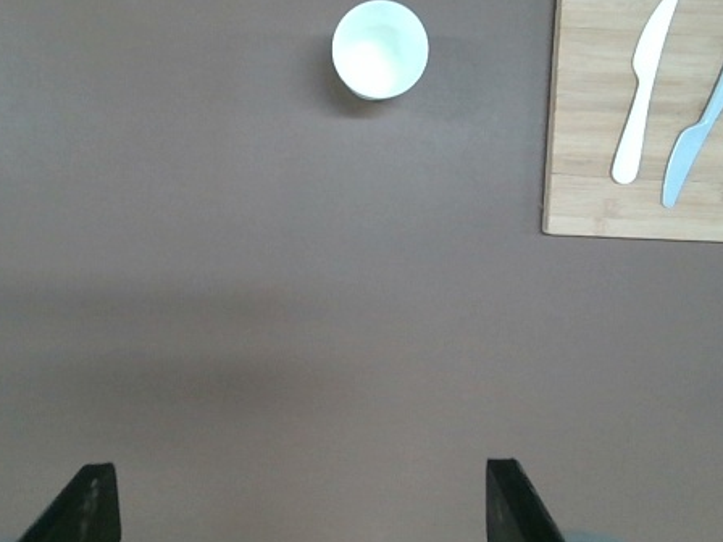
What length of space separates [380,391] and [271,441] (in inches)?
4.47

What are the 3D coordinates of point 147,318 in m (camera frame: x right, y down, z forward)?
(-0.200, 0.044, 0.580)

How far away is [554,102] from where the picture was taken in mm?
559

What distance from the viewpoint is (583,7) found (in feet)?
1.79

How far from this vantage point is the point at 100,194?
56.5cm

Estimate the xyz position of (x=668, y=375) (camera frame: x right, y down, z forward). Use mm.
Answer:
(293, 99, 605)

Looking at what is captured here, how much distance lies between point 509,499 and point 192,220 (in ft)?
1.60

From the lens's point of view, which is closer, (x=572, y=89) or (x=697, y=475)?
(x=572, y=89)

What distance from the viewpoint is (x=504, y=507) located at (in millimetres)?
133

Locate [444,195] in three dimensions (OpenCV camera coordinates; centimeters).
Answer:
(7.6, -7.0, 57.7)

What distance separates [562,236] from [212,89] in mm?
350

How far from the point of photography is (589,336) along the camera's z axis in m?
0.60

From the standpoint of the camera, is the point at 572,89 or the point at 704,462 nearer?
the point at 572,89

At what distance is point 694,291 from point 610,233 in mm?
104

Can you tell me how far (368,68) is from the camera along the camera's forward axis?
51.4 cm

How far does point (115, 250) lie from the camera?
0.57 meters

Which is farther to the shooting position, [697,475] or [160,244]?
[697,475]

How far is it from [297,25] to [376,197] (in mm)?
172

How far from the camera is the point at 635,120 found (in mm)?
559

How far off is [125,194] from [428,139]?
11.16 inches

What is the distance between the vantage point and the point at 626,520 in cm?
62.1
